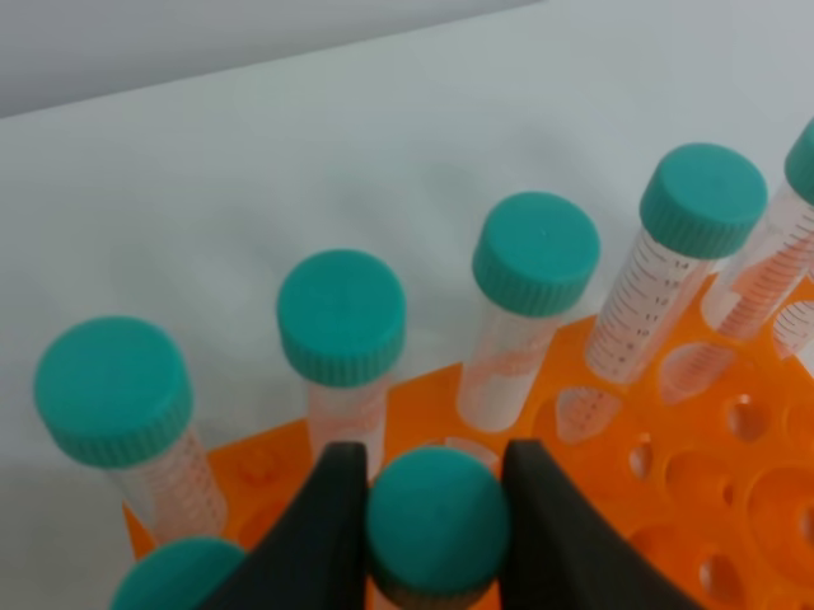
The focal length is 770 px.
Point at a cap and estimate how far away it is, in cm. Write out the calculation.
Position in the image: (536, 259)
Opposite edges: (513, 311), (559, 197)
Apparent span = √((559 − 513)² + (311 − 197)²) = 123 px
Real span ≈ 2.4 cm
Distance = focal length × real span ÷ apparent span = 770 × 2.4 ÷ 123 = 15.0 cm
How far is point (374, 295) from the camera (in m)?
0.133
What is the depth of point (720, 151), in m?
0.156
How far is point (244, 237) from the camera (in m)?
0.301
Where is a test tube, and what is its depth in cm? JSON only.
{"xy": [111, 384], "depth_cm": 12.0}
